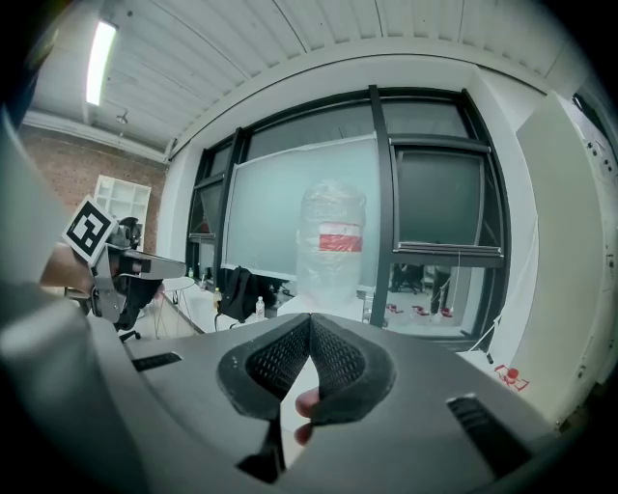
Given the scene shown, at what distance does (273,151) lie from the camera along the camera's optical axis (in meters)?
1.434

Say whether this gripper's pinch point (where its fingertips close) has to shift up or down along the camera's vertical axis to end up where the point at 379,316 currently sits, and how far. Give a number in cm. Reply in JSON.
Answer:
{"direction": "down", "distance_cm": 44.0}

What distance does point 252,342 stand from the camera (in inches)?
2.59

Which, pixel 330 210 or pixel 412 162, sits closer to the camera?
pixel 330 210

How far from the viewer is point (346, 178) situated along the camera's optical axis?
1063mm

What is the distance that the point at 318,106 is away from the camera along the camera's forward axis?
3.921 ft

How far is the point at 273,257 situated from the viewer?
1292 mm

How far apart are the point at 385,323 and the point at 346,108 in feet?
6.405

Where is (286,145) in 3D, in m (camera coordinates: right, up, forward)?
(-0.260, 1.029, 1.370)

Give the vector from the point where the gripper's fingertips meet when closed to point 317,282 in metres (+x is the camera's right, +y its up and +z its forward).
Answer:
(0.029, -0.083, 0.376)

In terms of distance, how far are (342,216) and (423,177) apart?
887 millimetres

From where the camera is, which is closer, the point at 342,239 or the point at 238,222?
the point at 342,239

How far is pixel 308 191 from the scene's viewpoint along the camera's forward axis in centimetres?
52.2

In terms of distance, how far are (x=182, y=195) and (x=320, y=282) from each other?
2.469 m

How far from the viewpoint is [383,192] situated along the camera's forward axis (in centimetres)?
87.3

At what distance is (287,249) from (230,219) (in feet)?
2.840

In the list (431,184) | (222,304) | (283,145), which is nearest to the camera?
(431,184)

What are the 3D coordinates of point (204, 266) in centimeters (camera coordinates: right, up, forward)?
(-155.7, -36.3, 183.8)

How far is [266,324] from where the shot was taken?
0.089 meters

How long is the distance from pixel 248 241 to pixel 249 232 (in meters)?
0.099

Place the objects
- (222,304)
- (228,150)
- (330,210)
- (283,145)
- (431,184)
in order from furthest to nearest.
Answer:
(228,150)
(283,145)
(222,304)
(431,184)
(330,210)

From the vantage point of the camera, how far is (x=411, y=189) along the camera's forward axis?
34.22 inches

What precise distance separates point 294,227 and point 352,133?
3.248 ft

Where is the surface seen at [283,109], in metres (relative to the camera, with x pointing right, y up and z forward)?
(-0.309, 1.496, 1.291)

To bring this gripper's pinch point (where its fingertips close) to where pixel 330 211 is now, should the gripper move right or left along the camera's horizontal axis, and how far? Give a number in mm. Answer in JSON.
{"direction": "right", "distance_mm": 72}

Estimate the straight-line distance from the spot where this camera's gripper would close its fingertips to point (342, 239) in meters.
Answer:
0.388

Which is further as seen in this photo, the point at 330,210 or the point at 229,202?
the point at 229,202
